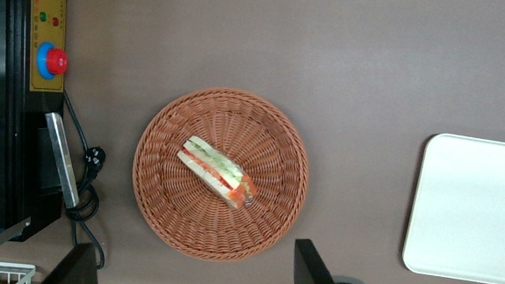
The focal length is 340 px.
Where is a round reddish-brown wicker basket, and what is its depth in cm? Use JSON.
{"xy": [241, 124], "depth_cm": 60.0}
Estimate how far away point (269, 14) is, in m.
0.59
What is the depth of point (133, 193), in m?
0.63
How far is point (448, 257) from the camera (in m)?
0.64
